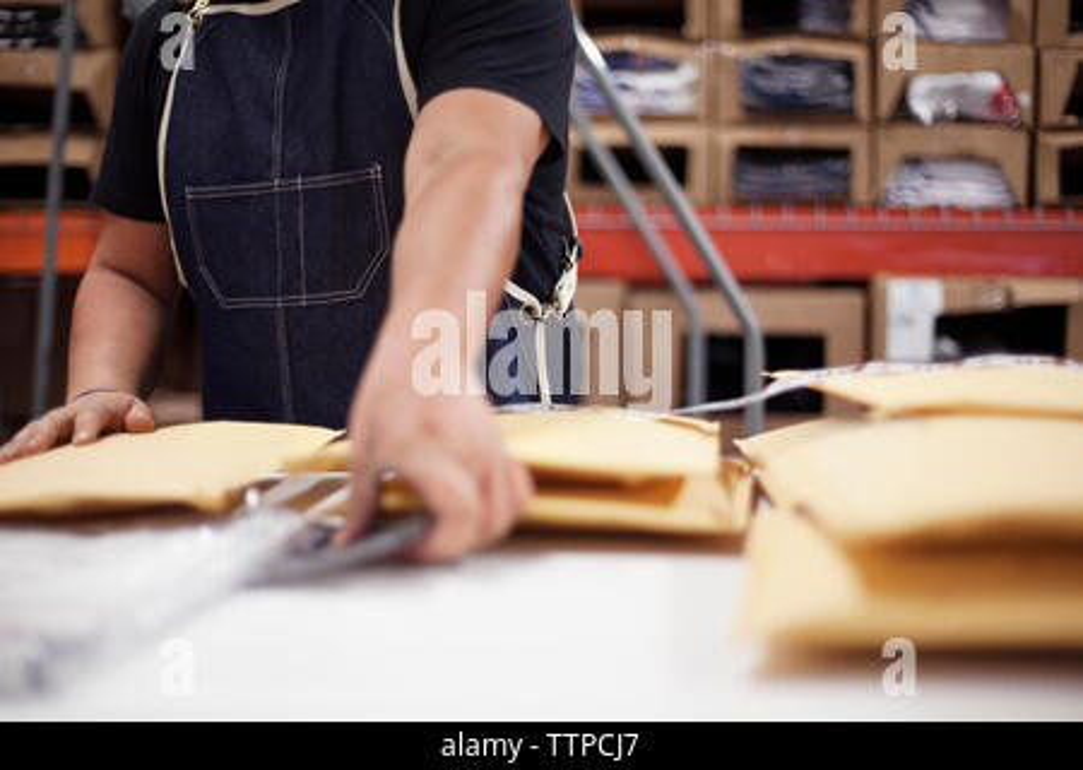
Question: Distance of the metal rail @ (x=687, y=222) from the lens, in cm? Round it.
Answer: ~161 cm

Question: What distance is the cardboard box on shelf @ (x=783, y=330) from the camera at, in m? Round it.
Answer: ~1.85 m

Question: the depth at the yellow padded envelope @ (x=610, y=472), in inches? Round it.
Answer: ~30 in

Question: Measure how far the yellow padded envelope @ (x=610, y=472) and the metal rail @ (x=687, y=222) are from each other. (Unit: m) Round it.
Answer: ~0.88 m

